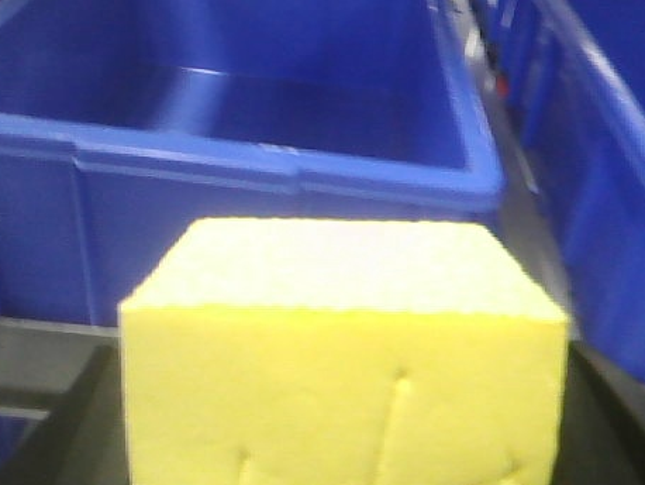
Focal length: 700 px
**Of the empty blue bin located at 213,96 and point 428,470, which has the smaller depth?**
Point 428,470 sits closer.

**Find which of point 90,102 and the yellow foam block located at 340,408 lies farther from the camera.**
Point 90,102 is deeper.

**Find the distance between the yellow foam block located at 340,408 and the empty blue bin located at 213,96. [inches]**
roughly 26.6 inches

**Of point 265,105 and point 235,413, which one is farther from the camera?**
Point 265,105, it's more distant.

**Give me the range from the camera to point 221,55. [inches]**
It's 27.6 inches away.

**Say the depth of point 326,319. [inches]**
It's 2.9 inches away.

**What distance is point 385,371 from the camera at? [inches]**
3.0 inches from the camera.

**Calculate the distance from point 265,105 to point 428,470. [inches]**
Close to 25.8 inches.

